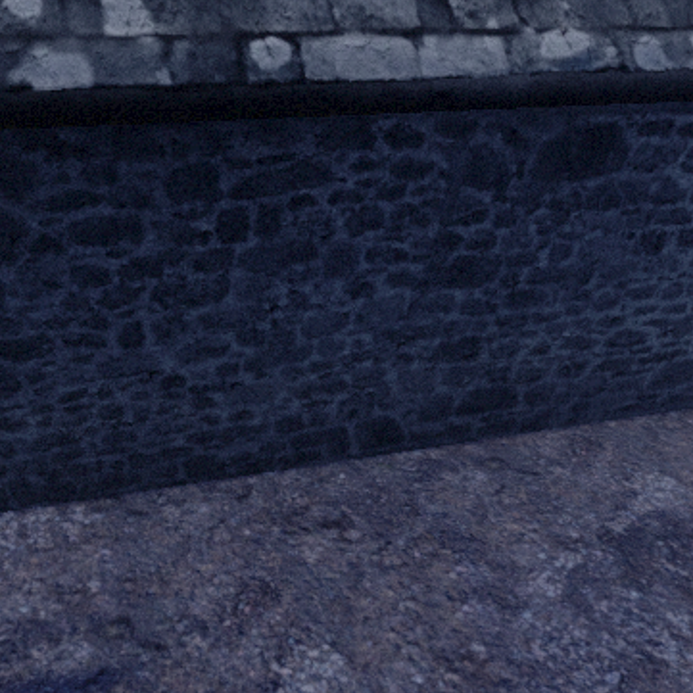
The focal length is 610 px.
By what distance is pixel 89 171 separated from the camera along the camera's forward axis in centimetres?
367

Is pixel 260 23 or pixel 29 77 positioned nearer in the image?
pixel 29 77

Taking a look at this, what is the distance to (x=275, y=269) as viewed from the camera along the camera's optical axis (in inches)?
169

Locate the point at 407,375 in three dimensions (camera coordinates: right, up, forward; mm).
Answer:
(476, -265, 5063)

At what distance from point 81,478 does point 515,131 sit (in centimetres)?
399

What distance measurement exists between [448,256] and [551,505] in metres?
2.12

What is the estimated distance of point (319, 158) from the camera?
408cm

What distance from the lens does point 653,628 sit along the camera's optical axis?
12.8 ft

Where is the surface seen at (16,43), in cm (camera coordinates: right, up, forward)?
(-176, 157, 334)

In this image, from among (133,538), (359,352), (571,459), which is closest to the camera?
(133,538)

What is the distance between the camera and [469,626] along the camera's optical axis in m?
3.80

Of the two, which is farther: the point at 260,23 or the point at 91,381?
the point at 91,381

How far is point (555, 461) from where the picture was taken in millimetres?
5421

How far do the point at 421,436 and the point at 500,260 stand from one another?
1609 millimetres

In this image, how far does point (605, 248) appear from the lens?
5.10 metres

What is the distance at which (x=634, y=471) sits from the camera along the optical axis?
536 cm

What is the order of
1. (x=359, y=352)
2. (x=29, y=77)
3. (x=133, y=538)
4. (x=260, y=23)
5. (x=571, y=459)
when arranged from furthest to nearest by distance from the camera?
(x=571, y=459) > (x=359, y=352) > (x=133, y=538) > (x=260, y=23) > (x=29, y=77)

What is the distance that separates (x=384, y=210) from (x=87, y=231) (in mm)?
1948

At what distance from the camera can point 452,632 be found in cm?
375

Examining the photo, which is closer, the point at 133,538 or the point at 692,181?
the point at 133,538

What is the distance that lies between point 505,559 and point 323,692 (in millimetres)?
1693

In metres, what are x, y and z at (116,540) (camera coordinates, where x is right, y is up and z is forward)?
(-1.72, -1.44, 4.27)

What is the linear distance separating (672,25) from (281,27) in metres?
2.62
